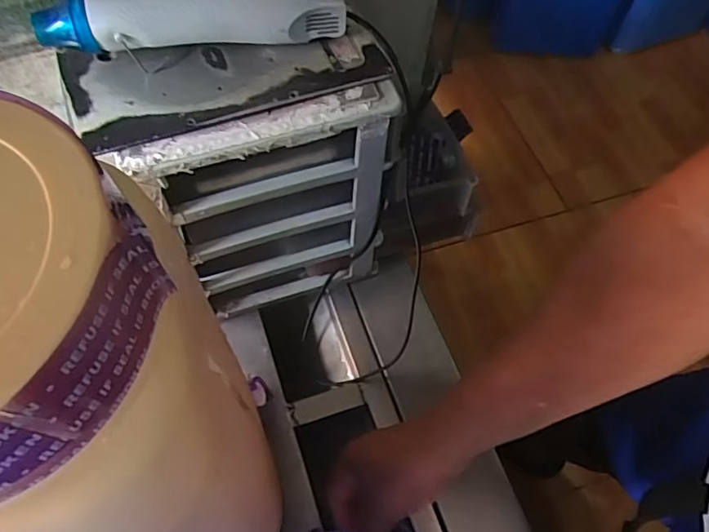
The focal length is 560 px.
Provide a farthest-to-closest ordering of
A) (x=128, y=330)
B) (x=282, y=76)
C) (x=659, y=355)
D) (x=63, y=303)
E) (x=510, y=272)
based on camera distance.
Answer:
(x=510, y=272)
(x=282, y=76)
(x=659, y=355)
(x=128, y=330)
(x=63, y=303)

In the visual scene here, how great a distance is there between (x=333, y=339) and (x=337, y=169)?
23.6cm

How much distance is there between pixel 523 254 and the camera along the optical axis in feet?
4.61

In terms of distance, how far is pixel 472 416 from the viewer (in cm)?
35.8

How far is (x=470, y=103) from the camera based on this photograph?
1.70m

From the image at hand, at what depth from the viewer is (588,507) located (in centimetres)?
112.4

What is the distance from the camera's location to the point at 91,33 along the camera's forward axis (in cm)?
39.4

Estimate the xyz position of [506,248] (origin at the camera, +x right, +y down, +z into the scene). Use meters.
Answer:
(0.388, -0.045, 1.416)

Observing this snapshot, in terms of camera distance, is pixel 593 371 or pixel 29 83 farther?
pixel 29 83

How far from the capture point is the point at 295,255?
1.839 ft

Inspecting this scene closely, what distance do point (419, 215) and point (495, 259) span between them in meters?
0.87

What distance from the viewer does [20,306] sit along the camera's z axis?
14.0cm

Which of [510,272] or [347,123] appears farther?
[510,272]

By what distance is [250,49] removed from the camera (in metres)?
0.43

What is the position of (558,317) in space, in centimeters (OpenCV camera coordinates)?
(11.9, 3.0, 32.6)

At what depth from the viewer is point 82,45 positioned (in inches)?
15.80

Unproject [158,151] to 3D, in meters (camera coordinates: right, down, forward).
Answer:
(-0.138, -0.081, 0.391)

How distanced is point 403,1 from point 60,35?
1.007ft

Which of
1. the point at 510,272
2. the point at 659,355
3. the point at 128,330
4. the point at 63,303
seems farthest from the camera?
the point at 510,272

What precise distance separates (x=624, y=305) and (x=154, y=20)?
0.36 meters

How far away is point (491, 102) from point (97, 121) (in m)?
1.49
